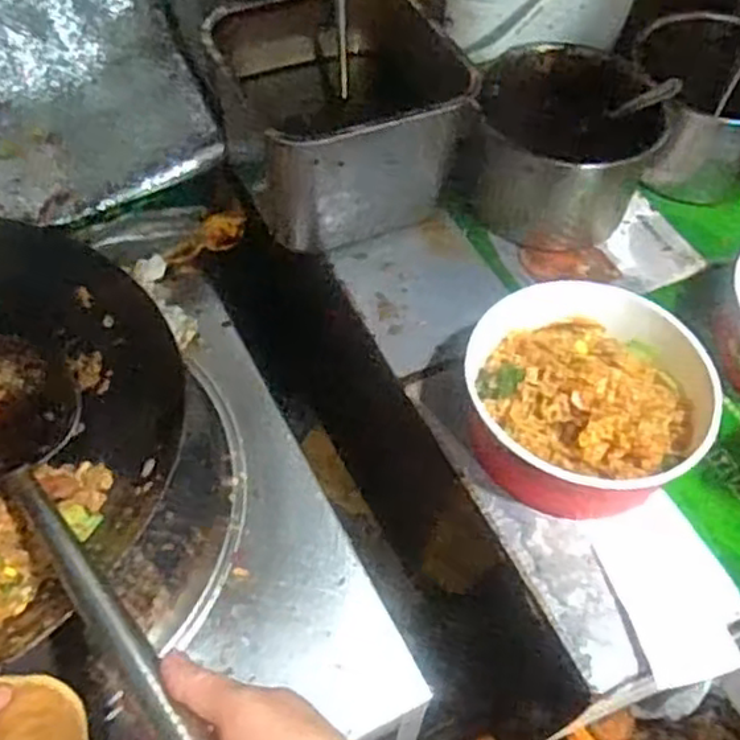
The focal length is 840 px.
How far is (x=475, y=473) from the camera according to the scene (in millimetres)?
568

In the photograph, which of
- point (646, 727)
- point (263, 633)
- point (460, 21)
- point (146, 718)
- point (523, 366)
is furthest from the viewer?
point (646, 727)

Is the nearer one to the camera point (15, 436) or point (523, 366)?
point (523, 366)

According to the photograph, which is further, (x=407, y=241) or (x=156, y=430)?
(x=407, y=241)

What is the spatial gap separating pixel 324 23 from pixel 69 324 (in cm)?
33.0

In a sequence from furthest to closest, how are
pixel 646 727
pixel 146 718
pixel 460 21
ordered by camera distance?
1. pixel 646 727
2. pixel 460 21
3. pixel 146 718

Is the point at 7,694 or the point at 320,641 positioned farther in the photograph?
the point at 320,641

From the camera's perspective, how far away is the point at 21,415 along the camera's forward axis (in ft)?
2.138

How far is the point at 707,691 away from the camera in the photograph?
86.9 centimetres

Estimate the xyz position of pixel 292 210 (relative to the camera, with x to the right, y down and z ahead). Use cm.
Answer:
(-6.0, -12.5, 65.9)

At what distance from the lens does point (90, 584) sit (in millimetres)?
468

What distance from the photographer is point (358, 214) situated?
0.660m

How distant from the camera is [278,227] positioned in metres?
0.688

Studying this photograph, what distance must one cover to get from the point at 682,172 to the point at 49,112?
2.017ft

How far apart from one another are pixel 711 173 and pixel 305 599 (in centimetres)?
49.6

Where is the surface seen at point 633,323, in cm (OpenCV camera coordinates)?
(19.0, -3.4, 60.5)

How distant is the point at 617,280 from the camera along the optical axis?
686 mm

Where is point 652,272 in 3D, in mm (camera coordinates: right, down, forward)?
(232, -80, 688)

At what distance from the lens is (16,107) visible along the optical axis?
2.834 ft

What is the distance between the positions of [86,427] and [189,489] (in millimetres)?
101

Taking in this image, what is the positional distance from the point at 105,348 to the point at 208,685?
34.9 centimetres

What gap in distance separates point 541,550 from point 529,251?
0.271 metres

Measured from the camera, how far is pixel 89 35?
0.875 metres
